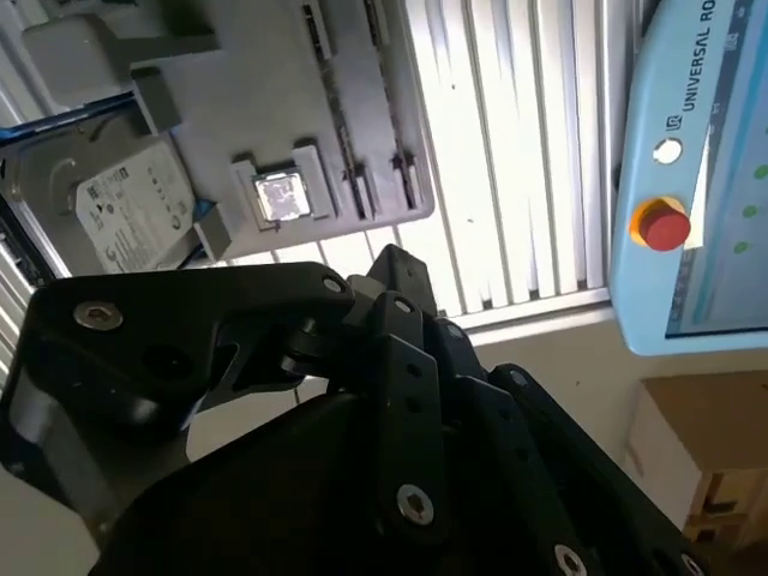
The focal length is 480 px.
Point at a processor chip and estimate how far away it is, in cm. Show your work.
Location: (281, 191)
Edges: (276, 173), (288, 219)
Size in pixels = √((288 − 276)² + (219 − 173)²) = 48 px
True size ≈ 3.4 cm
Depth = focal length × true size / size in pixels = 480 × 3.4 / 48 = 34.0 cm
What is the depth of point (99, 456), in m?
0.064
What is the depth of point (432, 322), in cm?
12.2
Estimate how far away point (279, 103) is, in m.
0.319
